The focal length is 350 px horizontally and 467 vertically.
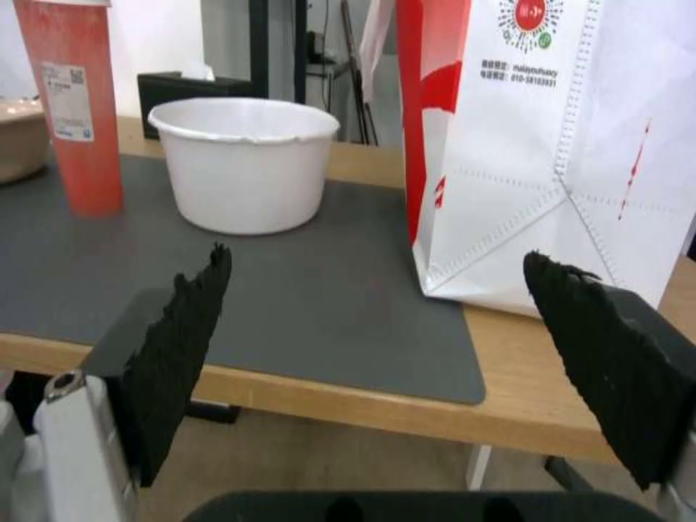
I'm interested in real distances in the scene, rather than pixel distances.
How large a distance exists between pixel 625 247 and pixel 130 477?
35.4 cm

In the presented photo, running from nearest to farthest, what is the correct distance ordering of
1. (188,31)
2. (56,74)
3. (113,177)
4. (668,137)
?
(668,137), (56,74), (113,177), (188,31)

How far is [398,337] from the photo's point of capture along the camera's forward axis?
1.033 feet

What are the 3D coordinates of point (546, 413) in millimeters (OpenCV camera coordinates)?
(149, 87, 264)

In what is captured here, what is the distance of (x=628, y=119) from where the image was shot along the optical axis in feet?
0.865

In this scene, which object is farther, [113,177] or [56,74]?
[113,177]

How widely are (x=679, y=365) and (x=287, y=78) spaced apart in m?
1.485

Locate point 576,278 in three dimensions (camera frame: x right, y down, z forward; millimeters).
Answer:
(65, 4, 99)

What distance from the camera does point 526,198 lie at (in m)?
0.295

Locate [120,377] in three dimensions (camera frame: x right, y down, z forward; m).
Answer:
(-0.046, 0.018, 0.070)

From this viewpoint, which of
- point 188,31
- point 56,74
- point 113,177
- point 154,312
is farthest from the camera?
point 188,31

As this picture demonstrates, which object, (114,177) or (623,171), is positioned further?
(114,177)

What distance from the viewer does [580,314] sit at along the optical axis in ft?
0.309

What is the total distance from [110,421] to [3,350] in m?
0.297

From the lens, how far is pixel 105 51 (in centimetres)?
39.5

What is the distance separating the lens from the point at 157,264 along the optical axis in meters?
0.359

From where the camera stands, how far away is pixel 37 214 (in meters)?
0.417

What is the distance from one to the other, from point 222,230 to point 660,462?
40.5 cm

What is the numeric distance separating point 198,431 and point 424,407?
122.1 centimetres

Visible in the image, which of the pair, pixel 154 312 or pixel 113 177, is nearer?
pixel 154 312

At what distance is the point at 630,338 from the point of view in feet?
0.261

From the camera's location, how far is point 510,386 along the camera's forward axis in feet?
0.927

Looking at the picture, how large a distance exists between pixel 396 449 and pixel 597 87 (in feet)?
3.925
